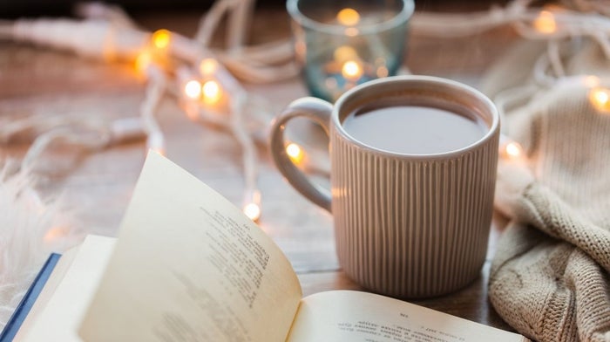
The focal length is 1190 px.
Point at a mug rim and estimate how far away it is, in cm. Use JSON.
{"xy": [429, 80], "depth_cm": 62.3}
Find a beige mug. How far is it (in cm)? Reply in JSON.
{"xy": [404, 181], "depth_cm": 57.5}
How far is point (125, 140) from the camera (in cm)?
76.4
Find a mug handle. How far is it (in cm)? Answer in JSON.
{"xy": [282, 157], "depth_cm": 63.8}
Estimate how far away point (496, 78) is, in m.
0.785
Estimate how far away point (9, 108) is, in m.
0.794
